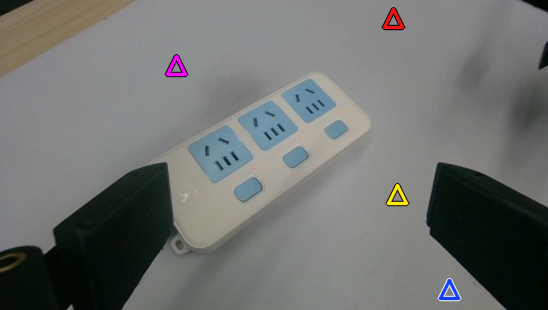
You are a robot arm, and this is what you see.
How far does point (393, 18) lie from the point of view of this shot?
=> Approximately 13.2 in
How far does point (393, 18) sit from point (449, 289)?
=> Approximately 11.6 in
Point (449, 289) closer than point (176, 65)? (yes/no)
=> Yes
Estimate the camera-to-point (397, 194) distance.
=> Approximately 9.1 in
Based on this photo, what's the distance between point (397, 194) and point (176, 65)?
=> Approximately 9.0 in
